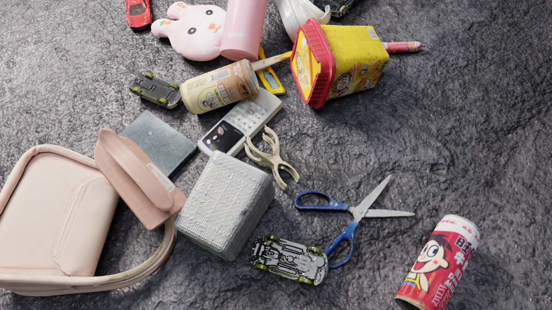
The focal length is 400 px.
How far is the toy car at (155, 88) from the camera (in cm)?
66.3
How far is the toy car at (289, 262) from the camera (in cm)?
52.1
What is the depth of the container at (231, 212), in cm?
53.4
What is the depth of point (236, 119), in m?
0.623
